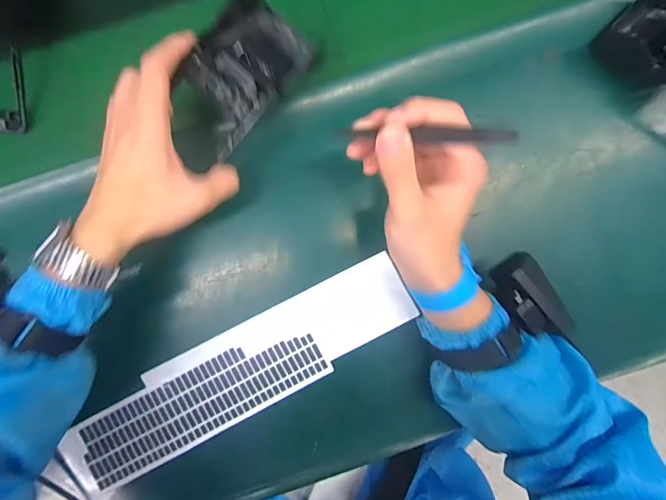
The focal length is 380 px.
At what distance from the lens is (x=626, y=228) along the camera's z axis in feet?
1.28

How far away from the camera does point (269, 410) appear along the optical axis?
368mm

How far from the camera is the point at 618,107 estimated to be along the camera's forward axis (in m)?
0.39

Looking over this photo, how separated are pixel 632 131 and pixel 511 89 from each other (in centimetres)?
13.5

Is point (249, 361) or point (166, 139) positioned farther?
point (249, 361)

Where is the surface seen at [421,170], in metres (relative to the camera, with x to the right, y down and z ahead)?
(0.065, -0.059, 0.279)

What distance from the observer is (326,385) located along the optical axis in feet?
1.21

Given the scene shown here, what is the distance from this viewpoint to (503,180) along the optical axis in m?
0.38

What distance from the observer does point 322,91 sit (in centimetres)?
36.3

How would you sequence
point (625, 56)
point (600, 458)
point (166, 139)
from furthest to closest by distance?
1. point (625, 56)
2. point (600, 458)
3. point (166, 139)

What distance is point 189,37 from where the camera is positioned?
0.27 m

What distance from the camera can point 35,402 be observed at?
0.25m

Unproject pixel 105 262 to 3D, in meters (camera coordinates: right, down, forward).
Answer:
(-0.160, 0.009, 0.255)

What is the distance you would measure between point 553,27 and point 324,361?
39.1 centimetres

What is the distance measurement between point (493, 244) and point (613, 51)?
8.27 inches

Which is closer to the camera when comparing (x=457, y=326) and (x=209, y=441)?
(x=457, y=326)

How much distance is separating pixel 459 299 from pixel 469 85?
0.21 meters

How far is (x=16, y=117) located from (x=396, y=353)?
0.44 metres

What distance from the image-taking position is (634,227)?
0.39 m

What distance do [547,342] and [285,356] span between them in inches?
8.86

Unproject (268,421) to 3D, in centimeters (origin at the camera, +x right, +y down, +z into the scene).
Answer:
(-6.3, 16.3, 36.9)

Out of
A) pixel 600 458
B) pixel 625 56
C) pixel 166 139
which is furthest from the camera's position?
pixel 625 56

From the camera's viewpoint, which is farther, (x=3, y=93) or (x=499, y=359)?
(x=3, y=93)
